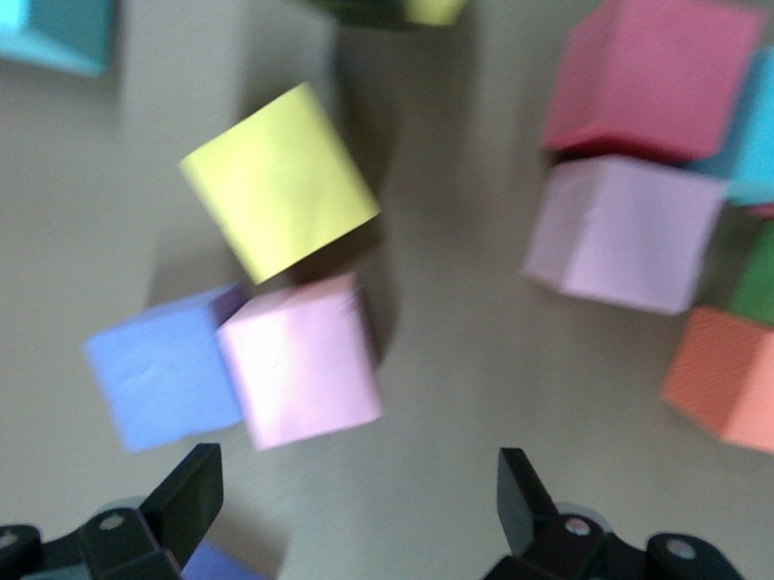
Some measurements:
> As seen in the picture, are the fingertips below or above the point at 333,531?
Above
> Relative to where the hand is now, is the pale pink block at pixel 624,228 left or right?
Right
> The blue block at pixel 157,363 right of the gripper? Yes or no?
No
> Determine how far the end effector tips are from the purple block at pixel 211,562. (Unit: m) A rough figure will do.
About 0.20 meters
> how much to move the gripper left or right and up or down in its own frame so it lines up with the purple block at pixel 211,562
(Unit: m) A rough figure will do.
0.10 meters left, 0.12 meters down
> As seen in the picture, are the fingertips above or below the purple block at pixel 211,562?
Above
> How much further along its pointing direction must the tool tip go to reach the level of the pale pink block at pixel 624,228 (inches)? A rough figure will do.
About 2 inches
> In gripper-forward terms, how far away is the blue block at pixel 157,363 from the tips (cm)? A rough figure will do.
About 5 centimeters
